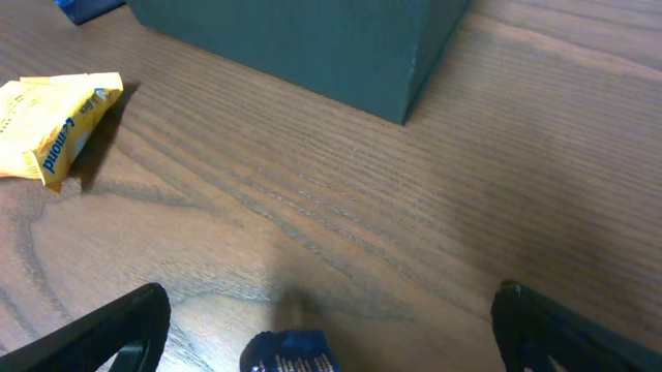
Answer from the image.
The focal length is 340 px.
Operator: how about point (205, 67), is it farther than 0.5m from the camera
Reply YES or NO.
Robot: NO
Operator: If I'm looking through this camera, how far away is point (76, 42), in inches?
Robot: 9.3in
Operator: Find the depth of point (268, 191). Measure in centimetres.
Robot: 17.2cm
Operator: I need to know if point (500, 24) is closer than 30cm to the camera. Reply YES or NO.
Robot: YES
